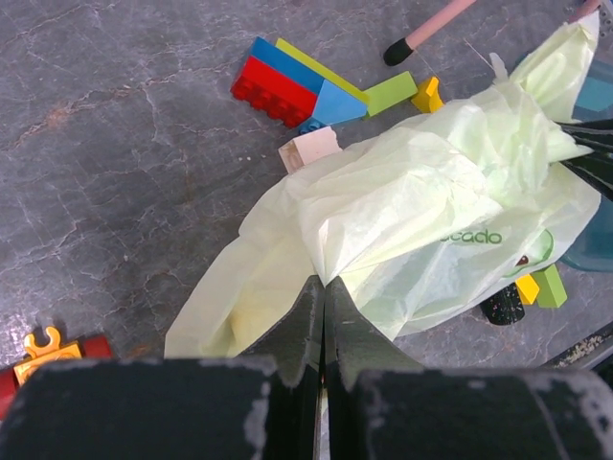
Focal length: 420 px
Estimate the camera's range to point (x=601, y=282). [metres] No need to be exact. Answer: Estimated at 0.57 metres.
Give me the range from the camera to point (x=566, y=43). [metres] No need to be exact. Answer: Roughly 0.21 metres.
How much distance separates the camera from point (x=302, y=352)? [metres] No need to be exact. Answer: 0.08 metres, roughly.
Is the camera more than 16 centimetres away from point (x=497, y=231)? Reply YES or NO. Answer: YES.
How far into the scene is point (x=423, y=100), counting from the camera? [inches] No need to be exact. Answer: The depth is 17 inches.
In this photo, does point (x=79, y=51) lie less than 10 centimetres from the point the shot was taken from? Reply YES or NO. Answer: NO.
